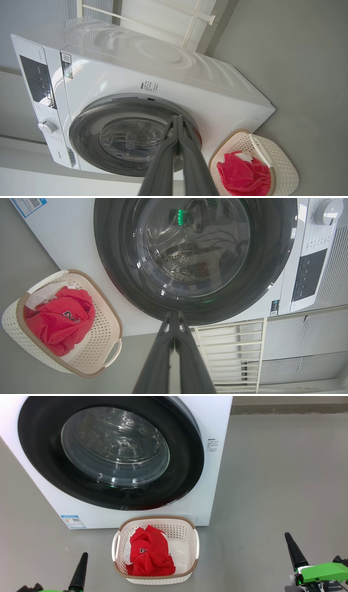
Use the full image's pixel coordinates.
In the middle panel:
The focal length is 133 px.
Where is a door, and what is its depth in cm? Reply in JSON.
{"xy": [114, 265], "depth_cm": 37.4}
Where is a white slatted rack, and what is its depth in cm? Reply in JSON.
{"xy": [231, 350], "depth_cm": 175.2}
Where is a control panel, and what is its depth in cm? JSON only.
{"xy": [307, 274], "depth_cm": 37.1}
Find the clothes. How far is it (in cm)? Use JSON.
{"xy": [60, 320], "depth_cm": 30.3}
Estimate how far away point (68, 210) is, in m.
0.341
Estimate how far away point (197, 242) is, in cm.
37.4
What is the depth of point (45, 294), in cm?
33.3
